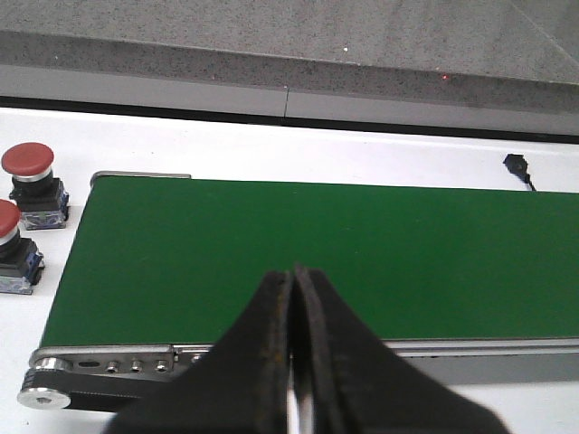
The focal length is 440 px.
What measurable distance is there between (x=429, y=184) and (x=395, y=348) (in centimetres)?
27.0

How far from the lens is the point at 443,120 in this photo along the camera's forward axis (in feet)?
1.92

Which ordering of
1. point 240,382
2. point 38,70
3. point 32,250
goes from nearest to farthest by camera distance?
point 240,382
point 32,250
point 38,70

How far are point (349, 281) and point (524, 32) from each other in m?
0.53

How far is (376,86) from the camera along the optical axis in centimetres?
53.0

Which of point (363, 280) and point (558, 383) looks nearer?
point (363, 280)

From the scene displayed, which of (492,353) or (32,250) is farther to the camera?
(32,250)

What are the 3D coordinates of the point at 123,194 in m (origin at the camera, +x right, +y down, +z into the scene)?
(-0.132, -0.002, 0.353)

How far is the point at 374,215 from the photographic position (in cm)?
37.3

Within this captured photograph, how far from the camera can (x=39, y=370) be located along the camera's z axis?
9.78 inches

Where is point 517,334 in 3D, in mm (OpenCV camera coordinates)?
(158, 95, 310)

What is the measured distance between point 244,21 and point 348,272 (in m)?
0.36

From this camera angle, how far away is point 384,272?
0.33m

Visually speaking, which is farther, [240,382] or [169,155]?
[169,155]

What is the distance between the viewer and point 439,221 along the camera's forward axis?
14.86 inches

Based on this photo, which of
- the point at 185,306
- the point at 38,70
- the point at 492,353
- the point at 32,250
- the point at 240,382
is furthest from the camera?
the point at 38,70

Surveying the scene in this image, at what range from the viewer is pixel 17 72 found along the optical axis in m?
0.49

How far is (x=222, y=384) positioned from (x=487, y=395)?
0.35m

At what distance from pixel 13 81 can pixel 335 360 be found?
0.56m

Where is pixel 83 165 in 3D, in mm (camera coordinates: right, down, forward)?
(-216, -32, 467)

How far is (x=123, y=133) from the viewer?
51.2 cm

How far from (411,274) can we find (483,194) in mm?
132

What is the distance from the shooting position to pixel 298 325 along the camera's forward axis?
0.11 meters
